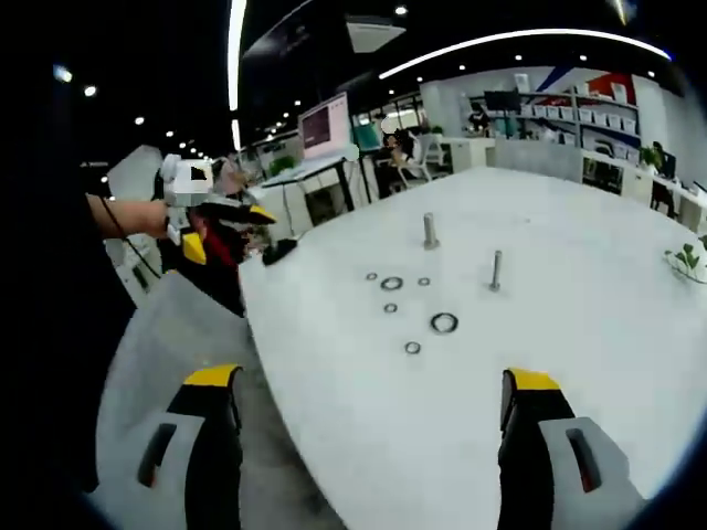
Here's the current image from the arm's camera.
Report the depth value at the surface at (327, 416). I'd say 7.5in.
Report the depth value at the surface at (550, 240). I'd say 12.6in.
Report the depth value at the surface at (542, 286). I'd say 9.8in.
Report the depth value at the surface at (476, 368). I'd say 7.7in.
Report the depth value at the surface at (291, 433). I'd say 7.1in.
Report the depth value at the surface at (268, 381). I'd say 9.2in.
